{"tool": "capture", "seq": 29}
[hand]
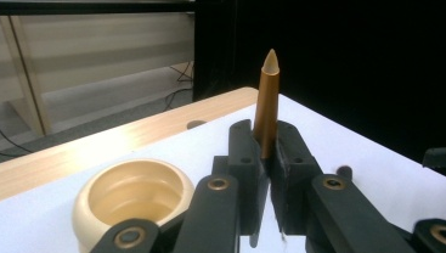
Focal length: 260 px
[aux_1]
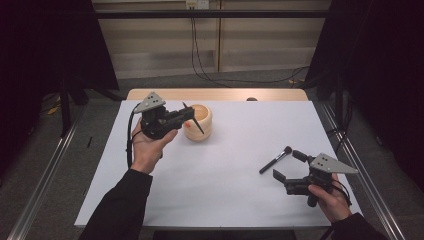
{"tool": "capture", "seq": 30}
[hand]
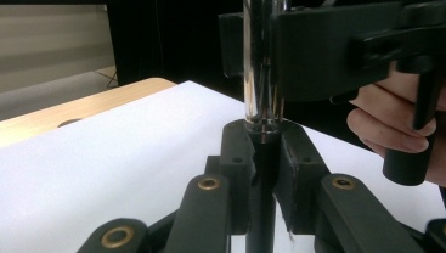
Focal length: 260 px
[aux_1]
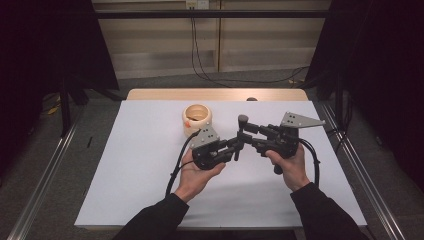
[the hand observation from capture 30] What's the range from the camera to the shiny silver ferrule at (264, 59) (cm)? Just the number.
7.8
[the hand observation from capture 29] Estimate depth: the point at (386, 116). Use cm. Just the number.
95.8
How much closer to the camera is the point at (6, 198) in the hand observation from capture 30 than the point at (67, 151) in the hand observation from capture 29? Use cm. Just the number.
15.8
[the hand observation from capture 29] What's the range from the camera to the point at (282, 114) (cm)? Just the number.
57.7
